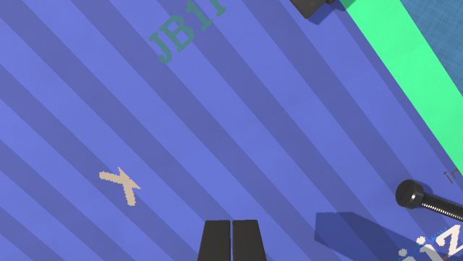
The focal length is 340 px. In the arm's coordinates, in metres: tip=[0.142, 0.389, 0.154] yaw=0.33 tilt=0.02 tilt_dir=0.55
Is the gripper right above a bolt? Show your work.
Bolt: pixel (416, 196)
Going straight down, the gripper lands at: (228, 175)
Gap right in the image ~ 0.095 m
Gap up in the image ~ -0.007 m
Image right, in the arm's axes = (cos(yaw), sin(yaw)) = (cos(0.33), sin(0.33)) = (0.946, 0.324)
Image up, in the arm's axes = (-sin(yaw), cos(yaw)) = (-0.324, 0.946)
Move = gap right * image right + gap up * image up = 0.095 * (0.946, 0.324) + (-0.007) * (-0.324, 0.946) = (0.092, 0.024) m
Target = tip + move = (0.142, 0.389) + (0.092, 0.024) = (0.234, 0.413) m
Length of the move = sqrt(0.092**2 + 0.024**2) = 0.095 m
Lined up (within 0.02 m)? 0.095 >= 0.02, so no
